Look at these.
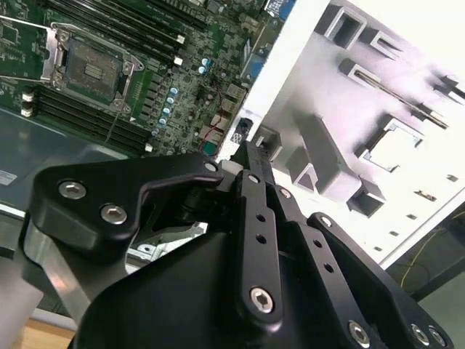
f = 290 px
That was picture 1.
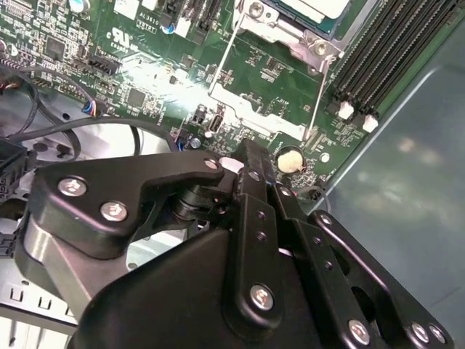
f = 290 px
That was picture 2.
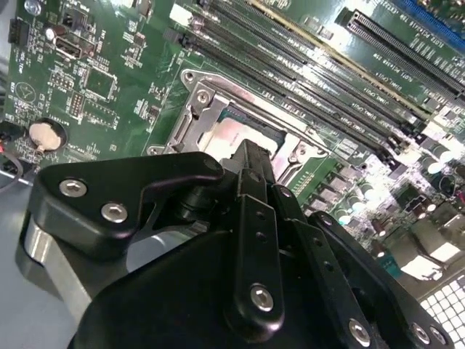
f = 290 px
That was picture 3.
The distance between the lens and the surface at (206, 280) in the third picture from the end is 7.1 cm.
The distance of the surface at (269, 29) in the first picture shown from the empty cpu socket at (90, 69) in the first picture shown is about 22.4 cm.
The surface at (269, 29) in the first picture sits 19.9 cm from the camera.
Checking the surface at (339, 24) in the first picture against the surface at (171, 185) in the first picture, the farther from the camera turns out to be the surface at (339, 24) in the first picture.
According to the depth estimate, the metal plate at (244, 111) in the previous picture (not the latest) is 20.9 cm from the camera.
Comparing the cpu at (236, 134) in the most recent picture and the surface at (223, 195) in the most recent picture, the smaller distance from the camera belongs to the surface at (223, 195) in the most recent picture.
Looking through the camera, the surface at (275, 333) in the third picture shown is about 6.4 cm away.
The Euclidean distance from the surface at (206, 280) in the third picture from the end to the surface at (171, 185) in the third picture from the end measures 3.5 cm.
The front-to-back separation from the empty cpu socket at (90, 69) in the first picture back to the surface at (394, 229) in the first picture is 13.7 cm.
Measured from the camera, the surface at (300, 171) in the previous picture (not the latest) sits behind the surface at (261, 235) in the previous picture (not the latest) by 14.4 cm.
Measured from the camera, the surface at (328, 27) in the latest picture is 15.0 cm away.
